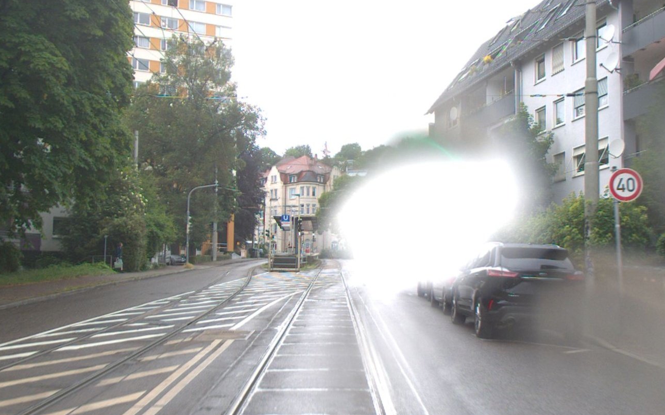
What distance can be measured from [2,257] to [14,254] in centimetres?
62

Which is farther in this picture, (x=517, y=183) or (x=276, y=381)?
(x=517, y=183)

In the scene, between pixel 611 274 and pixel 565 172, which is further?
pixel 565 172

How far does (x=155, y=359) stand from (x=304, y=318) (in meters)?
6.92

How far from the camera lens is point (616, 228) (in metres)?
22.5

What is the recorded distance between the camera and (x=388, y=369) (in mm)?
10928

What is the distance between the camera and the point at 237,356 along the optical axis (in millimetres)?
11939

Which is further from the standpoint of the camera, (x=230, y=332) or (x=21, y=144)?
(x=21, y=144)

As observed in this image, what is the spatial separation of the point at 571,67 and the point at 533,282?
30.8 metres

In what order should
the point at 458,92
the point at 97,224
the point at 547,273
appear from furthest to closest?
1. the point at 458,92
2. the point at 97,224
3. the point at 547,273

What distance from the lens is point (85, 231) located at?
51646 mm

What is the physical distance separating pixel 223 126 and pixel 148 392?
219ft

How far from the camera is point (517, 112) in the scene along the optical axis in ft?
156

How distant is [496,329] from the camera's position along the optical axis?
1490cm

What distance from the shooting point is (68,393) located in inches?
357

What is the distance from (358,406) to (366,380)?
1737mm

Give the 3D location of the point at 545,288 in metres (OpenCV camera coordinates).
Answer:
(3.66, 1.33, 14.20)

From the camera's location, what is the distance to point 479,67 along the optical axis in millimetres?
55655

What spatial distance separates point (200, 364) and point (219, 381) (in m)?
1.66

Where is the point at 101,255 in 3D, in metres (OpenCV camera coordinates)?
(-13.81, 2.77, 50.07)

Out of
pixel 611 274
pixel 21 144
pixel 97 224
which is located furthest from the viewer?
pixel 97 224

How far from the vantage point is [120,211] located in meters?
51.8

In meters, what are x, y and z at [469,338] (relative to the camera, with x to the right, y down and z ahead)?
(2.45, 2.23, 14.70)
